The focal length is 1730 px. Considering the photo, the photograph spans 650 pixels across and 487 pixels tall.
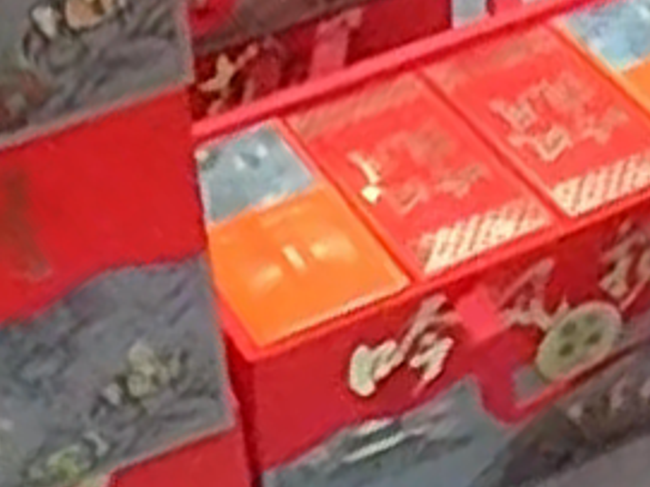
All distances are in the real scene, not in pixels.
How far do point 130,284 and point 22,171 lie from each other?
0.281 feet

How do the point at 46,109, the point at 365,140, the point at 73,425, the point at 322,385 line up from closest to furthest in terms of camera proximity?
the point at 46,109 → the point at 73,425 → the point at 322,385 → the point at 365,140

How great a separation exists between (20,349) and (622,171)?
39.5cm

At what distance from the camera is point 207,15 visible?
100.3 cm

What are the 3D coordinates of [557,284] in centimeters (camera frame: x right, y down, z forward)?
(13.0, 2.3, 96.9)

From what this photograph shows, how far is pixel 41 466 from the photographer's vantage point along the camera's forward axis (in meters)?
0.810

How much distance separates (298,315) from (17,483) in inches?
7.22

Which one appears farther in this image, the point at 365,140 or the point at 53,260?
the point at 365,140

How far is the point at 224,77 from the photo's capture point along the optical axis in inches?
44.27

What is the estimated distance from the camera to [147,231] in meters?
0.763

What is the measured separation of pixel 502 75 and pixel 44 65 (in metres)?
0.449

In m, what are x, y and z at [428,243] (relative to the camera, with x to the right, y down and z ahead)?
(0.057, 0.000, 0.951)

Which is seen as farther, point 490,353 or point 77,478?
point 490,353

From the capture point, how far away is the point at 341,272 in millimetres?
924

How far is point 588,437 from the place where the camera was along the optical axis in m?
1.057

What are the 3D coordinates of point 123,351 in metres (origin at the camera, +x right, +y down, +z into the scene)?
(-0.093, 0.050, 0.793)

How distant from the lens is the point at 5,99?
0.691m

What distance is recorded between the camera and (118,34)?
27.49 inches

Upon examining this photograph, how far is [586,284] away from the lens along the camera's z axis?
0.979m

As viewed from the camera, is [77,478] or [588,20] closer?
[77,478]

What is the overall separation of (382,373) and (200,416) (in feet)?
0.455

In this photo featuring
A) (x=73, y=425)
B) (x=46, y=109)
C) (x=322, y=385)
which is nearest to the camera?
(x=46, y=109)

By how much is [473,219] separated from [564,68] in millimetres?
159
